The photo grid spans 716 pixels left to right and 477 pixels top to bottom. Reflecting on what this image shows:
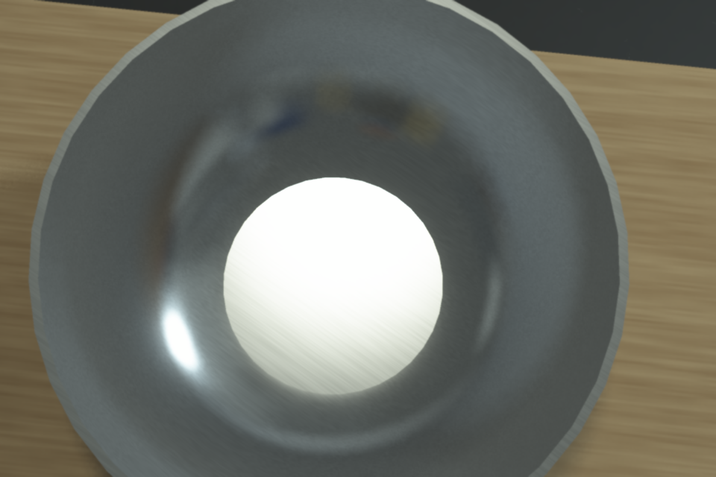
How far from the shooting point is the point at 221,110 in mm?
434

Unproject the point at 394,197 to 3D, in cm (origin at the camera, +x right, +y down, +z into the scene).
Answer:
(1.4, -1.5, 44.7)

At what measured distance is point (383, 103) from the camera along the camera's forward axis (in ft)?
1.441

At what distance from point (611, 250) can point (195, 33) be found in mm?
155

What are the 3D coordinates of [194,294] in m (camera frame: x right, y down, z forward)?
(-0.059, 0.020, 0.438)

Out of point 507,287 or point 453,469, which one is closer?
point 453,469

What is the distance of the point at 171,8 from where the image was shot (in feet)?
4.537

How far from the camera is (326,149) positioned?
0.448 meters

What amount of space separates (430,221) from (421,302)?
3.0 centimetres

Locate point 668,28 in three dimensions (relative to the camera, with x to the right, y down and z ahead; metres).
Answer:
(0.351, -0.237, 1.376)

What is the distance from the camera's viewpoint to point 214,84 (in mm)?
427

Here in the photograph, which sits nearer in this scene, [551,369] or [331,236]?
[551,369]

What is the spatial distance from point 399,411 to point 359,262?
0.056 m

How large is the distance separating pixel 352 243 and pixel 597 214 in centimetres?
9.3

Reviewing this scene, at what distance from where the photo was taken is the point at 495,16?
4.526 ft

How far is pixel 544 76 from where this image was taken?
39.7 cm

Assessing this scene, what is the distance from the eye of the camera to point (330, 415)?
0.430 meters

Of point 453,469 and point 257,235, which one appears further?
point 257,235

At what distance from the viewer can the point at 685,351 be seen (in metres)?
0.439

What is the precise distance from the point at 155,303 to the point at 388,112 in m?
0.108

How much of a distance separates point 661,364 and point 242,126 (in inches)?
6.85
